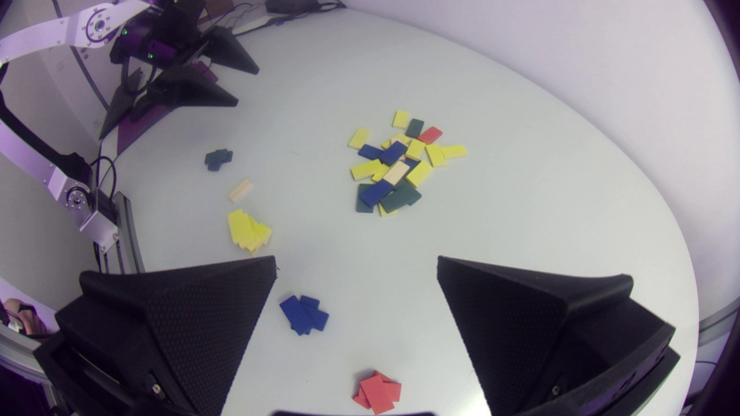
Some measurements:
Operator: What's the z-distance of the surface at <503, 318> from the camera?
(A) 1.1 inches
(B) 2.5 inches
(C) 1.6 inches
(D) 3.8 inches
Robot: B
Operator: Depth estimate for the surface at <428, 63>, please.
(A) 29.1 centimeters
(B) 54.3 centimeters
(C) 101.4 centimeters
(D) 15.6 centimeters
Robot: B
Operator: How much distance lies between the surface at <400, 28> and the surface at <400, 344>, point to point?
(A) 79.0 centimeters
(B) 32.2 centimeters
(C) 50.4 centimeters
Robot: A
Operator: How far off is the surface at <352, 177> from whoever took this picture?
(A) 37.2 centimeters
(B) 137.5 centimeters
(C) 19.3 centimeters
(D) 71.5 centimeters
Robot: A
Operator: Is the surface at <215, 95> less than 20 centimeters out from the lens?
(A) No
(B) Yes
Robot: A
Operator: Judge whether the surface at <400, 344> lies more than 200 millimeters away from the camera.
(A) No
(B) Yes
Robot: B
